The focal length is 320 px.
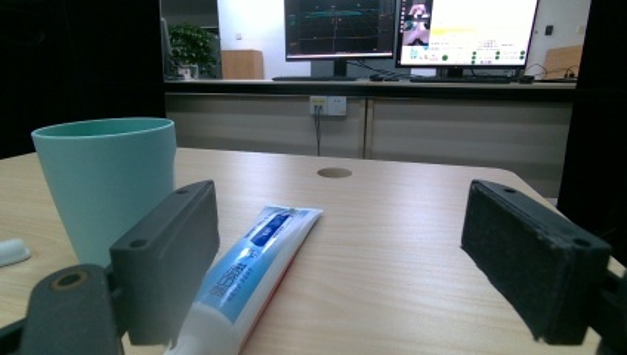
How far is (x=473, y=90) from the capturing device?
1005 mm

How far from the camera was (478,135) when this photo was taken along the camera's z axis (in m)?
1.37

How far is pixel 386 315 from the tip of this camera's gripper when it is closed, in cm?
11.3

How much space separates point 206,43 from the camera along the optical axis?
207.0 centimetres

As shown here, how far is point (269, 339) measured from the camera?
0.566ft

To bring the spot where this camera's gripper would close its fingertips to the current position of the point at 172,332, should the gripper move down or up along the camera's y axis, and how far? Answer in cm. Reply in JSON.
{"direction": "down", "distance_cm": 2.7}

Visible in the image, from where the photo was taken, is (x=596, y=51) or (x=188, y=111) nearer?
(x=596, y=51)

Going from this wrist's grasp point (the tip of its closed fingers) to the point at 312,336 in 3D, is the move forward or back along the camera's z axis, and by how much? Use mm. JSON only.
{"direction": "forward", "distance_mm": 62}

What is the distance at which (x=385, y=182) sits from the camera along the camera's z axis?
417 millimetres

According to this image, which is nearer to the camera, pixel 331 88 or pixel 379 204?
pixel 379 204

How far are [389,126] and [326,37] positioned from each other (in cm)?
65.6

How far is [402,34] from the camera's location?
159.9 centimetres

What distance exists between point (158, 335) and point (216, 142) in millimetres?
1654

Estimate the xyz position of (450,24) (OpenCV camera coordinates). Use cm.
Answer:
(64.7, -71.9, 150.4)

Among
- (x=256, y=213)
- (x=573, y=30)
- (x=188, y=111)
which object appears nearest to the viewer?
(x=256, y=213)

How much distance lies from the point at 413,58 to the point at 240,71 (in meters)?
1.29

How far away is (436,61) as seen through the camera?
1576mm

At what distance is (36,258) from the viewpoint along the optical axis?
24.6 cm

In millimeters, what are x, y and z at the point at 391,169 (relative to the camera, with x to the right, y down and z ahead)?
(114, -11, 468)

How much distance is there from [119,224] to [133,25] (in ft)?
4.70

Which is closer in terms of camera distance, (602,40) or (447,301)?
(447,301)

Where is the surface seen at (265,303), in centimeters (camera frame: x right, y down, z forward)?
(-2.7, 7.1, 18.0)

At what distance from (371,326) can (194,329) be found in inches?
3.79

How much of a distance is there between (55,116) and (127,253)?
5.159 feet

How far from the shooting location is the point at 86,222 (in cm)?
20.7

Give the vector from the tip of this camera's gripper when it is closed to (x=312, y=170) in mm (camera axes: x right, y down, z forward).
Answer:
(-9, -16, 351)

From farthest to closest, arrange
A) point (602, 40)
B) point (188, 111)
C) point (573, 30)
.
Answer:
1. point (573, 30)
2. point (188, 111)
3. point (602, 40)
